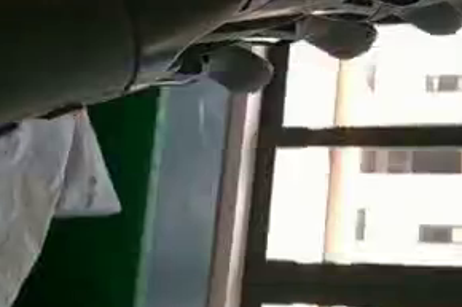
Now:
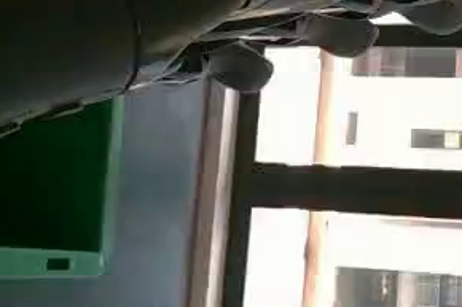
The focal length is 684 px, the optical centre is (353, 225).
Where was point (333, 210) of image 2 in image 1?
[343, 306]
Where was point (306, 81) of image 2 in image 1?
[315, 180]
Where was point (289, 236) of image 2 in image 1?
out of view
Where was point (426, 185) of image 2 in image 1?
[434, 280]
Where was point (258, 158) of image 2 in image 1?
[269, 255]
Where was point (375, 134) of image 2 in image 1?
[383, 230]
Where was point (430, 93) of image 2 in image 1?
[437, 188]
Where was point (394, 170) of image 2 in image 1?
[403, 267]
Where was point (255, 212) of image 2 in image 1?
out of view
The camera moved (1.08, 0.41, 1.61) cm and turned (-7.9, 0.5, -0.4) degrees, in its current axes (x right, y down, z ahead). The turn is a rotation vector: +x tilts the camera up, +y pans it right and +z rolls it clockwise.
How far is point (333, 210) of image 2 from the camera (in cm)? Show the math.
Match in image 1: (343, 306)
Lens distortion: small
Without the rotation = (343, 306) rotated by (7.9, -0.5, 0.4) degrees = (337, 211)
Parallax in x = 337 - 333 = 4 px, too small to triangulate
Depth ≈ 208.1 cm
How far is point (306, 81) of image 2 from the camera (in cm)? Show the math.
Match in image 1: (315, 180)
Lens distortion: small
Without the rotation = (315, 180) rotated by (7.9, -0.5, 0.4) degrees = (309, 83)
Parallax in x = 309 - 306 = 3 px, too small to triangulate
Depth ≈ 211.6 cm
